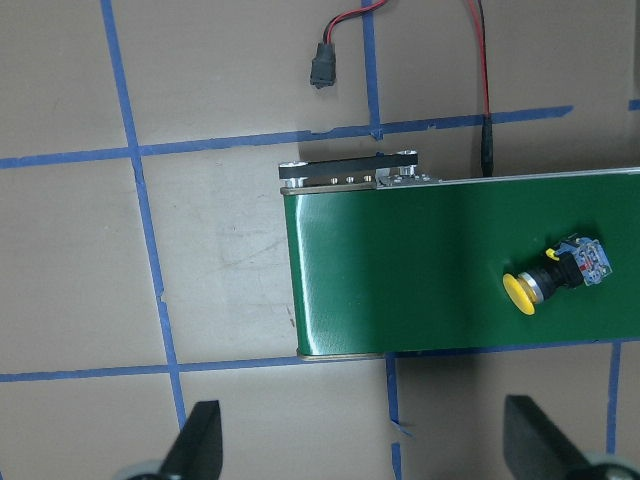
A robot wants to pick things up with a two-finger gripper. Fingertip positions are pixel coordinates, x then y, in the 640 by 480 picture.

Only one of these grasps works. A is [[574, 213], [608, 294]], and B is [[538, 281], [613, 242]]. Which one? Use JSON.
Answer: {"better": "A", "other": "finger_hits_object"}

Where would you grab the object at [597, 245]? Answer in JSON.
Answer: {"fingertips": [[547, 238], [592, 294]]}

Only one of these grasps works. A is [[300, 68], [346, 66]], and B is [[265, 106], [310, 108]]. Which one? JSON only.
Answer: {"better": "A", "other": "misses"}

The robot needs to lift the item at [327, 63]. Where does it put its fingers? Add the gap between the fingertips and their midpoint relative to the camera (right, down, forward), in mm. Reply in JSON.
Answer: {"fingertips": [[300, 65], [346, 65]], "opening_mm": 43, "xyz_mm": [1, -164, 430]}

